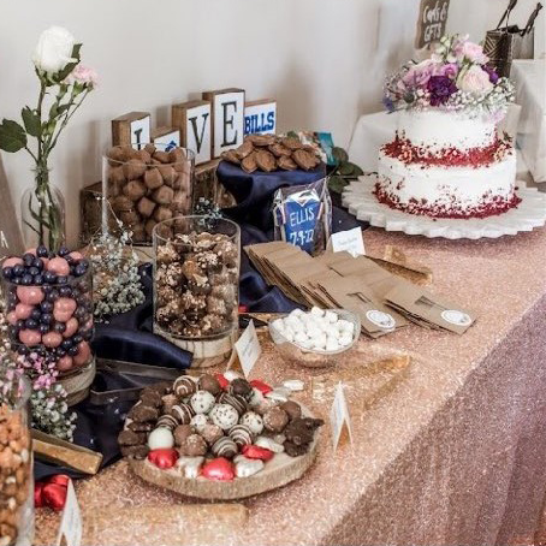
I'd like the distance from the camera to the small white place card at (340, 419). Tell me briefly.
The small white place card at (340, 419) is at a depth of 182.1 centimetres.
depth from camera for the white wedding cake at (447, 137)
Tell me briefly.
The white wedding cake at (447, 137) lies at roughly 260.7 centimetres from the camera.
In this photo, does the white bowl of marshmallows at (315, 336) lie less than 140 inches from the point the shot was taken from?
yep
